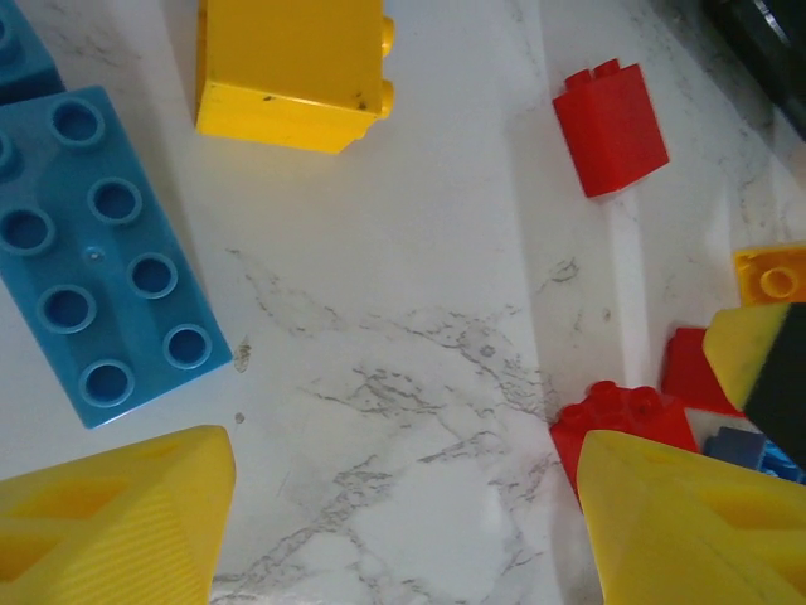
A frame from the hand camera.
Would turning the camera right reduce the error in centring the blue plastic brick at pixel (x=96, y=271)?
no

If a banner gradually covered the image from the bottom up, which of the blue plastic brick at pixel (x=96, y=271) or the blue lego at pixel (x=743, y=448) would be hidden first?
the blue lego

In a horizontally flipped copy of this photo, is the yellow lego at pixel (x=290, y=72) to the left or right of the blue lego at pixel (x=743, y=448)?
right

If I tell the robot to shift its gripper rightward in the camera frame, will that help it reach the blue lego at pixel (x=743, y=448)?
yes

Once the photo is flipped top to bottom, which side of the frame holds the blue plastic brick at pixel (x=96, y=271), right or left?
left

